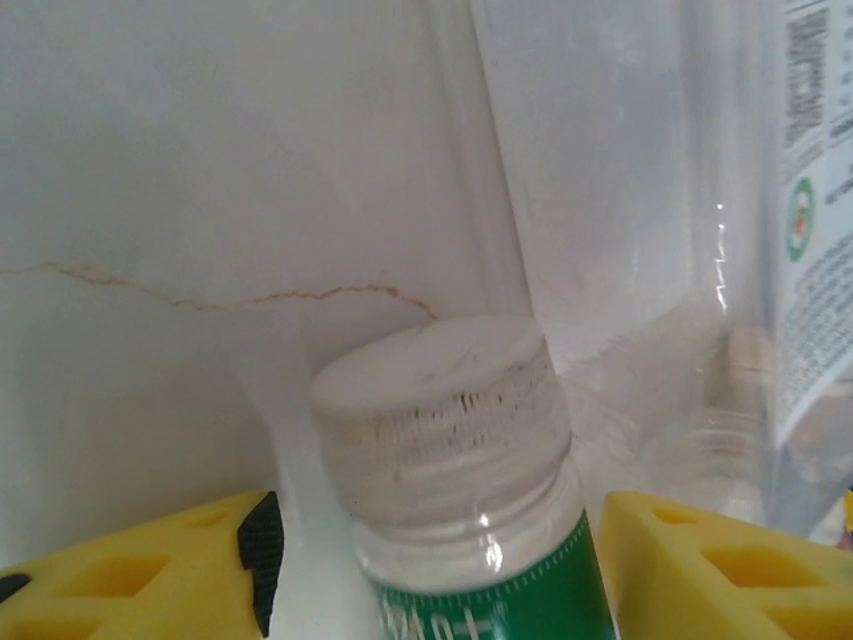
* **gripper-frame vertical shift to the white label at pixel x=816, y=260:** 4.4 centimeters up
* **the white label at pixel x=816, y=260 sideways correction:** 6.0 centimeters to the right
* **the white label at pixel x=816, y=260 forward distance from tips along the gripper's axis:** 1.0 centimeters
